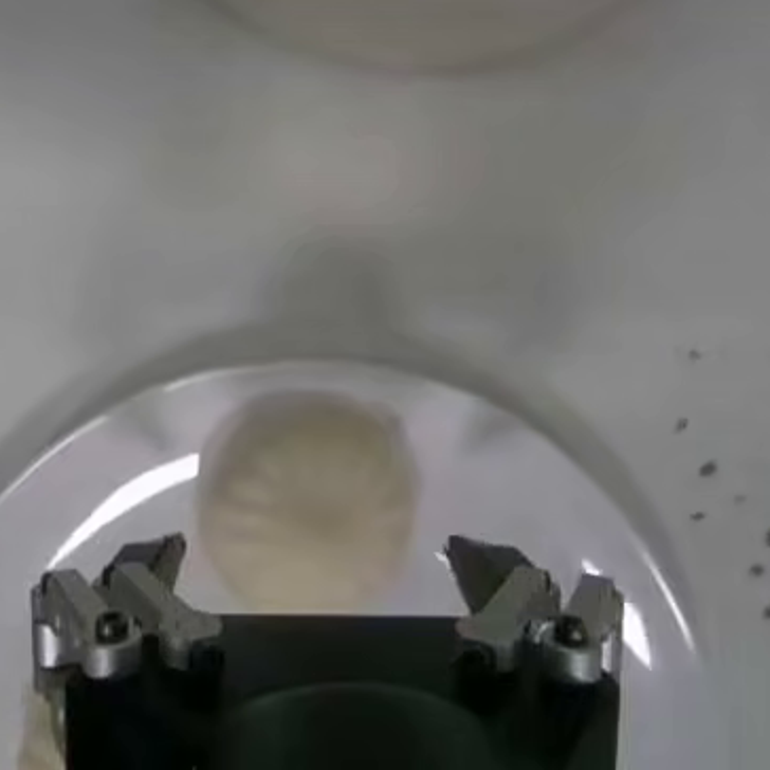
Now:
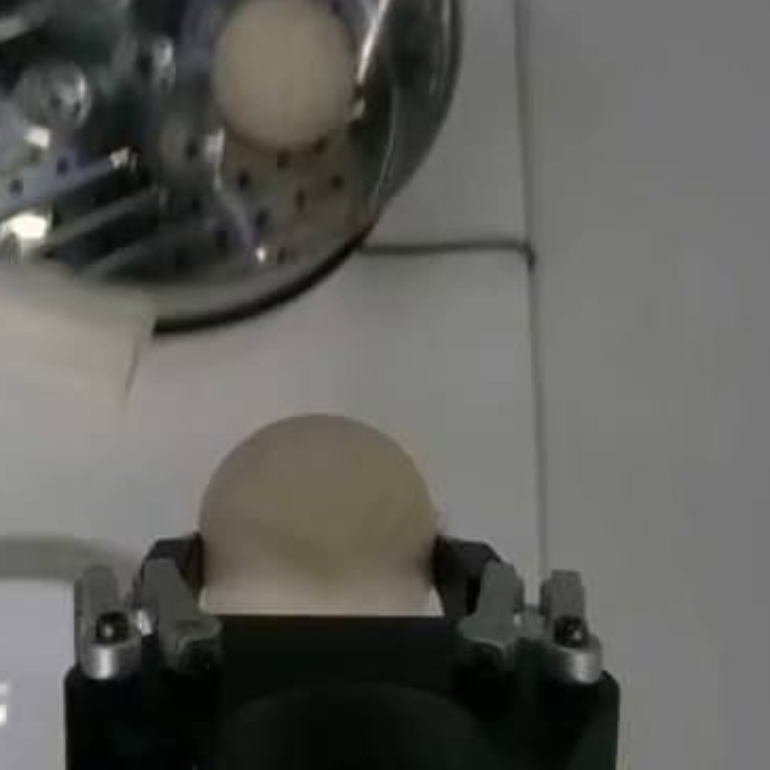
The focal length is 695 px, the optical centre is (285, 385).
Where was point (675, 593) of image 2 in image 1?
out of view
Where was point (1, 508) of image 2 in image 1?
[263, 241]
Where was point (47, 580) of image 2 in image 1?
[341, 342]
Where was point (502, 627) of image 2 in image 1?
on the gripper
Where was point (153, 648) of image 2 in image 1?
on the gripper
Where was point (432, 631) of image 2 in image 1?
on the gripper
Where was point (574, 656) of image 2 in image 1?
on the gripper
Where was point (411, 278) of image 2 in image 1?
out of view
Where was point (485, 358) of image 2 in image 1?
out of view
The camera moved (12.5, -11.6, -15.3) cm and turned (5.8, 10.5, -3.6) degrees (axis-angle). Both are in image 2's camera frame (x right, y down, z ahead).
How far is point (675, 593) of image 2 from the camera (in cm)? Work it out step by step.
In image 1: out of view, so can't triangulate
Estimated depth ≈ 46.1 cm
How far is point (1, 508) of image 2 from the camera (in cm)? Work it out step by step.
In image 1: (263, 241)
Lens distortion: small
Without the rotation = (263, 241) rotated by (-5.8, -10.5, 3.6) degrees = (142, 306)
Disparity in y = 306 - 508 = -202 px
Pixels from centre = 306 - 385 = -79 px
Depth = (focal length * move down - pixels from centre * move ahead) / disparity = (695 * (-11.6) - (-79) * (-15.3)) / (-202) = (-8062 - 1208.7) / (-202) = -9270.7 / (-202) = 45.9 cm
